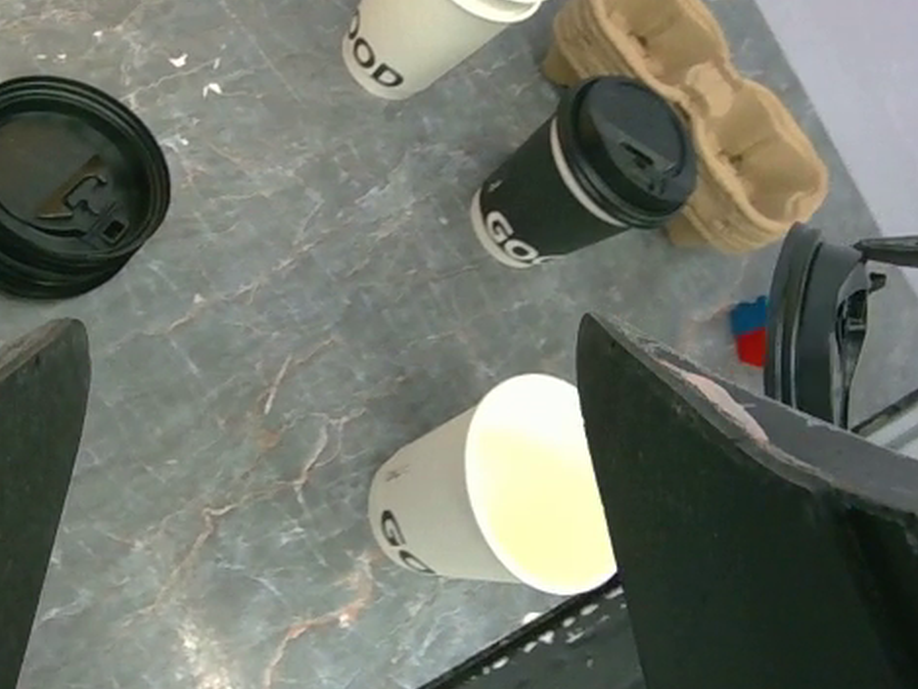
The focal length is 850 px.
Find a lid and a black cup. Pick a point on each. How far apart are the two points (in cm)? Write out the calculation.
Lid: pixel (635, 151), depth ≈ 45.0 cm
Black cup: pixel (594, 181), depth ≈ 43.4 cm
Gap in the image plane ≈ 3.2 cm
Depth gap = 45.0 − 43.4 = 1.6 cm
Distance = √(gap in the image plane² + depth gap²) = √(3.2² + 1.6²) = 3.6 cm
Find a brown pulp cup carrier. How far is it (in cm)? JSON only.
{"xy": [605, 32], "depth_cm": 54.6}
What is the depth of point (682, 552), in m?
0.104
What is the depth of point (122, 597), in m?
0.361
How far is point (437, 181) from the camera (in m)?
0.534
